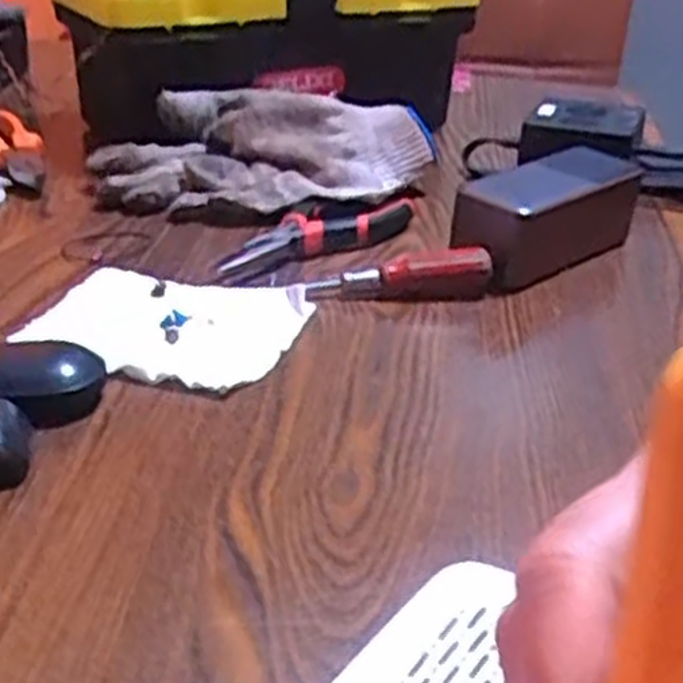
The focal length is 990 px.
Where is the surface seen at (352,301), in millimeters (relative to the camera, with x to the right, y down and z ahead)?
(7, -22, 567)

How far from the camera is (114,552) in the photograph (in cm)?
36.7

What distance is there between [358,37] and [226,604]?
1.662 ft

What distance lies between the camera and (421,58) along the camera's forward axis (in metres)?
0.790

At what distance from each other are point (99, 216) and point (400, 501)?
0.331 meters

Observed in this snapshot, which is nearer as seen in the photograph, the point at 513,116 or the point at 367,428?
the point at 367,428

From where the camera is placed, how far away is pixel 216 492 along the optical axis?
15.89 inches

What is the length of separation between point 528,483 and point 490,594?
0.116 meters

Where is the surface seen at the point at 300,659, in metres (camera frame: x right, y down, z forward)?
(-0.014, 0.108, 0.328)

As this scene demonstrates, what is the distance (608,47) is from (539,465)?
47.24 inches

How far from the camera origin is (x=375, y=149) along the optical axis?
697 millimetres

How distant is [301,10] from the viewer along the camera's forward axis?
71.8 centimetres

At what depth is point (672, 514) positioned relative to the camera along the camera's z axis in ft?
0.405

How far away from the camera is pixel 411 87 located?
79.7cm

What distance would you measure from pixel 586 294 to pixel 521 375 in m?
0.111

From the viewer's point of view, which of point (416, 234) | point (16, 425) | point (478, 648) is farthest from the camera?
point (416, 234)

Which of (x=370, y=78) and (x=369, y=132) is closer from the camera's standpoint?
(x=369, y=132)

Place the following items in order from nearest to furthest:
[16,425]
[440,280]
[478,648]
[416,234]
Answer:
[478,648] → [16,425] → [440,280] → [416,234]

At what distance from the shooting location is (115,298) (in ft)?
1.797

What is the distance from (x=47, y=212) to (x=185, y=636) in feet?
1.277

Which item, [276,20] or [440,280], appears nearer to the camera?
[440,280]

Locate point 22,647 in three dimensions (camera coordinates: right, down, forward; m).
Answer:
(-0.107, 0.103, 0.324)

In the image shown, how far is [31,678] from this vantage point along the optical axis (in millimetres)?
314
